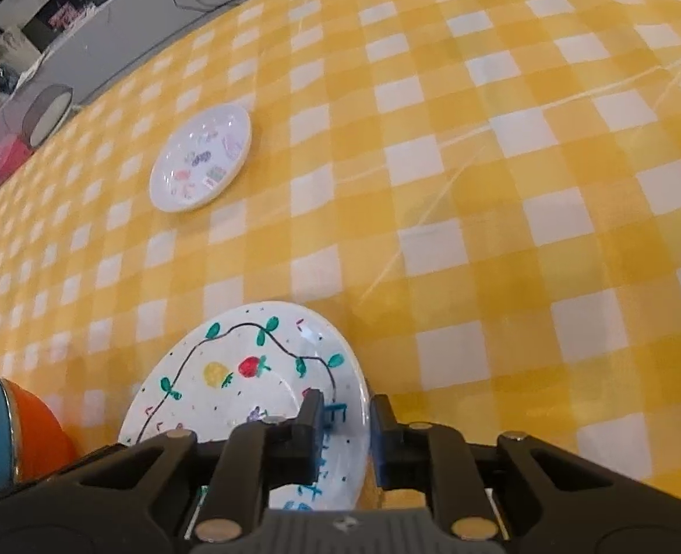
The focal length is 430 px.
nearer the camera, the surface at (63,102) or the surface at (148,295)	the surface at (148,295)
the surface at (383,476) distance from lens	93 millimetres
distance camera to the surface at (660,338)	152 millimetres
camera-to-surface at (376,234) distance	233 millimetres
Euclidean the surface at (606,5)–the surface at (63,102)	1714 millimetres
